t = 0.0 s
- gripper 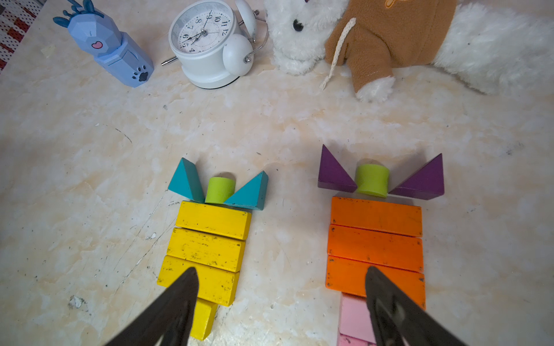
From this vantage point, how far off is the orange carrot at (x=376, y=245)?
about 19.8 cm
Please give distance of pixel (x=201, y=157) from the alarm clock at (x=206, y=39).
about 16.0 cm
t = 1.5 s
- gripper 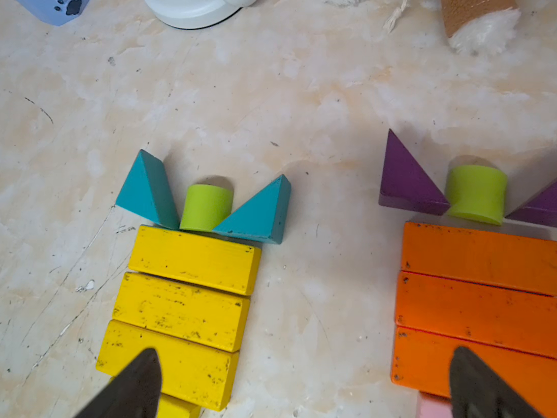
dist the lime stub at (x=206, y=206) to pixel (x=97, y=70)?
about 18.1 cm
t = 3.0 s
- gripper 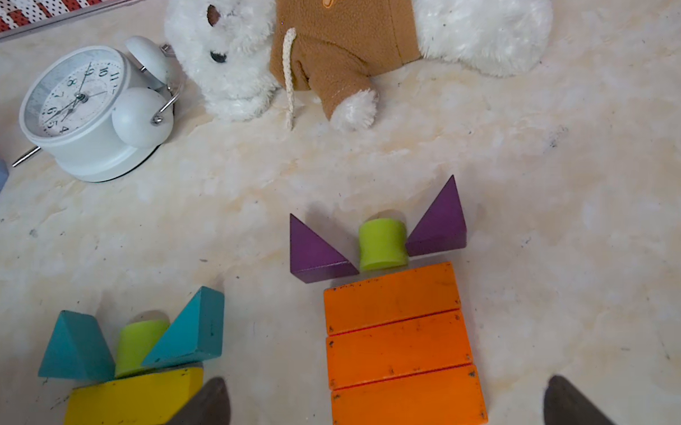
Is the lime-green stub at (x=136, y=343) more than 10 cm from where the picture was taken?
yes
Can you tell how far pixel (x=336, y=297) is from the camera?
about 26.2 cm
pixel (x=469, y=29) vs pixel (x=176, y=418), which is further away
pixel (x=469, y=29)
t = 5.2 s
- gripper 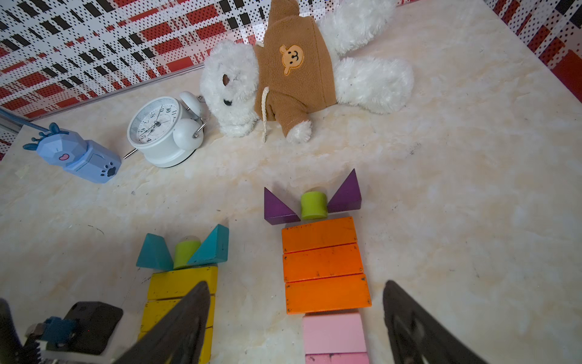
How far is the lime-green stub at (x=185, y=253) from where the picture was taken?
about 27.6 cm
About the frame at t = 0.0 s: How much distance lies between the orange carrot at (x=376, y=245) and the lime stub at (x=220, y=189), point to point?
about 18.4 cm
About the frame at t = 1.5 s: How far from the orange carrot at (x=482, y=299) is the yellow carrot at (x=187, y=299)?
about 18.3 cm
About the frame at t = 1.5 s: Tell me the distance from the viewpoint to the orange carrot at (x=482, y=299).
about 19.5 cm
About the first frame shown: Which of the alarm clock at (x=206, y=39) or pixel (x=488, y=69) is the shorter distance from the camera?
pixel (x=488, y=69)
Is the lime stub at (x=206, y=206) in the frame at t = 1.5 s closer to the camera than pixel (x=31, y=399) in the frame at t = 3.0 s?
yes
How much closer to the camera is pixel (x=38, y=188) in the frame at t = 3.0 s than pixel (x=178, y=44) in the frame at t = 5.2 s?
8.9 cm
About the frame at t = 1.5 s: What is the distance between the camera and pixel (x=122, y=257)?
about 27.1 cm
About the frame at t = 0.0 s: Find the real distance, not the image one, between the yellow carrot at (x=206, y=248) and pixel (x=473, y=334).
about 27.0 cm
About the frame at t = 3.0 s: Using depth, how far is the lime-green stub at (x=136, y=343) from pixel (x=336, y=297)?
about 14.7 cm
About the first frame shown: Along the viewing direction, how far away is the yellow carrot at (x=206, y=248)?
about 22.4 cm
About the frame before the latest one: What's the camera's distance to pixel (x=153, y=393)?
about 27.1 cm
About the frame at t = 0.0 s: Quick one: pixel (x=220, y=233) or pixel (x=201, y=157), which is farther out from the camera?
pixel (x=201, y=157)
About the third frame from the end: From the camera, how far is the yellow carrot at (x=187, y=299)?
about 23.7 cm
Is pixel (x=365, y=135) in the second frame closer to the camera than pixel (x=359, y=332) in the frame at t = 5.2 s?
no
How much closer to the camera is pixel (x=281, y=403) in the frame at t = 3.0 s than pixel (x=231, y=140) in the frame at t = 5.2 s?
10.2 cm
